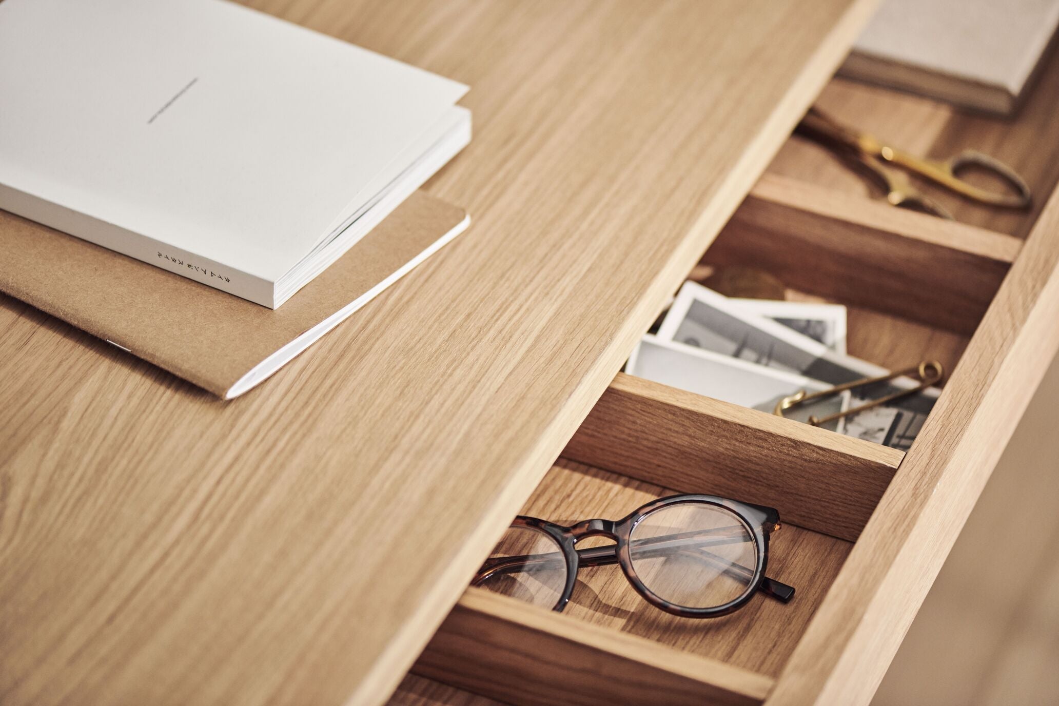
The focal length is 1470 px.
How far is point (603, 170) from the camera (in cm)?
55.2
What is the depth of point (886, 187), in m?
0.657
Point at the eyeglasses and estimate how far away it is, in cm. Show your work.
Pixel: (649, 556)
Endpoints: (477, 572), (767, 552)
Apparent size = sqrt((767 - 477)^2 + (572 - 552)^2) = 291 px
Real size ≈ 10.0 cm
Distance = focal length * real size / apparent size = 1470 * 10.0 / 291 = 50.5 cm
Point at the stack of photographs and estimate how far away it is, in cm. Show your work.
Pixel: (774, 362)
Endpoints: (660, 326), (929, 409)
Apparent size = sqrt((929 - 660)^2 + (409 - 326)^2) = 282 px
Real size ≈ 11.3 cm
Distance = focal length * real size / apparent size = 1470 * 11.3 / 282 = 58.9 cm
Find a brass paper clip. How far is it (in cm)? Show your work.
Pixel: (916, 371)
Endpoints: (774, 413), (944, 371)
Apparent size = sqrt((944 - 774)^2 + (413 - 371)^2) = 175 px
Real size ≈ 6.9 cm
Distance = focal length * real size / apparent size = 1470 * 6.9 / 175 = 58.0 cm
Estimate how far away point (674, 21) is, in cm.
62.1
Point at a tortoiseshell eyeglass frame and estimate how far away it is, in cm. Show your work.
Pixel: (624, 558)
Endpoints: (490, 558), (767, 551)
Apparent size = sqrt((767 - 490)^2 + (558 - 551)^2) = 277 px
Real size ≈ 9.5 cm
Distance = focal length * real size / apparent size = 1470 * 9.5 / 277 = 50.4 cm
